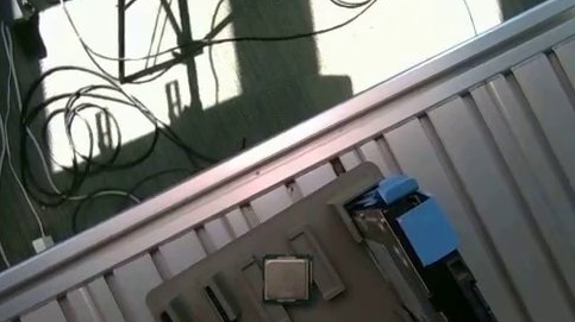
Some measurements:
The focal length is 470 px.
(1) Is the square processor chip narrow enough for a parallel gripper with a 2 centimetres stroke?
Solution: No
(2) Measured from the camera's view, what's the offset of the square processor chip at <286, 278> from the grey holder plate at <216, 291> in left/right, up/down and forward/back? I need it in centimetres.
Solution: right: 5.0 / up: 0.7 / forward: 1.3
